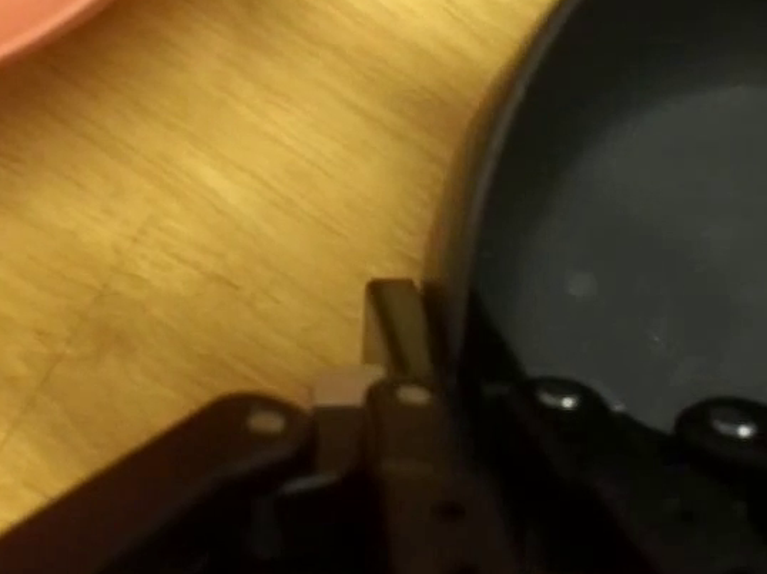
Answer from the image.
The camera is 23 cm above the table.
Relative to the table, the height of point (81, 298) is 0 cm.
